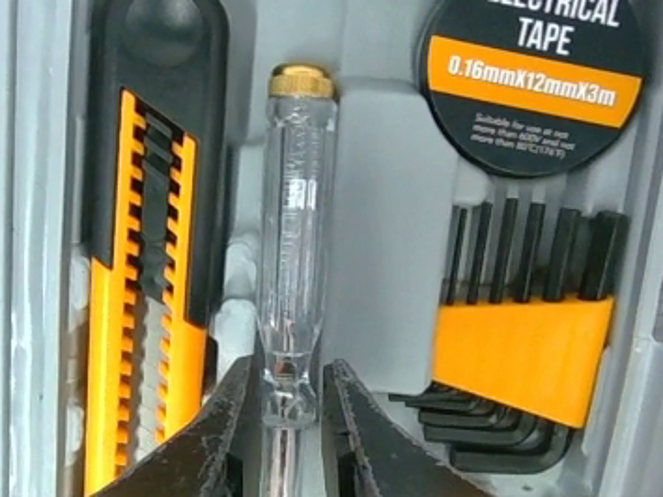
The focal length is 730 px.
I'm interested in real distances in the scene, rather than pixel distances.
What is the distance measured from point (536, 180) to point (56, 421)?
0.112 m

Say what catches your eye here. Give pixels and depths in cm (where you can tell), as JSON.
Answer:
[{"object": "utility knife", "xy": [148, 215], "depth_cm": 14.5}, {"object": "clear tester screwdriver", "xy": [297, 232]}]

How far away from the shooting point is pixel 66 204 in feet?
0.470

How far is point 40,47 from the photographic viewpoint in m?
0.138

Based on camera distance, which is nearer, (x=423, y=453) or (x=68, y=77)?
(x=423, y=453)

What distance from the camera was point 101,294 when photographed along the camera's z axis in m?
0.146

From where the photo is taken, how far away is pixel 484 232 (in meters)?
0.152

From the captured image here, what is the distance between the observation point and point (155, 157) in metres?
0.142

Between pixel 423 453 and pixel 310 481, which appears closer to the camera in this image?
pixel 423 453

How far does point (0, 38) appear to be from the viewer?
5.42 inches

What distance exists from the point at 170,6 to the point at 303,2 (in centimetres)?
2.9

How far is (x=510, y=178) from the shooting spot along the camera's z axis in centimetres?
15.3

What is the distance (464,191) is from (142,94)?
0.066 meters

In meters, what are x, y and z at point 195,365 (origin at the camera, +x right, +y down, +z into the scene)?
(-0.028, 0.024, 0.151)

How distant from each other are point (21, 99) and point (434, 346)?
9.6 cm

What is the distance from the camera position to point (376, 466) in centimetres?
8.9

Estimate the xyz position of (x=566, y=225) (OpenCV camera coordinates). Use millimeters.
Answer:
(47, -5, 149)

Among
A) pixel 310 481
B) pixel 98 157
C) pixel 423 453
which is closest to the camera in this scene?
pixel 423 453
